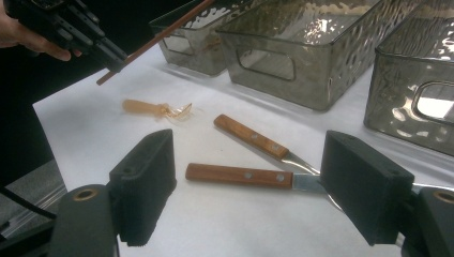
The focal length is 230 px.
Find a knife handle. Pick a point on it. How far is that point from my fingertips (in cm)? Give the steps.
Where the fingertips would meet: at (245, 142), depth ≈ 11.2 cm
Knife handle: at (202, 172), depth ≈ 21.4 cm
Ahead = object depth − fingertip depth = 21.4 − 11.2 = 10.2 cm
Right of the fingertips ≈ -3.1 cm
Down from the fingertips ≈ 3.4 cm
Straight-line distance = √(ahead² + right² + down²) = √(10.2² + (-3.1)² + 3.4²) = 11.2 cm
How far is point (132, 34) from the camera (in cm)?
97.8
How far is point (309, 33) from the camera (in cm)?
39.0
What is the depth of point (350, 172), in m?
0.081
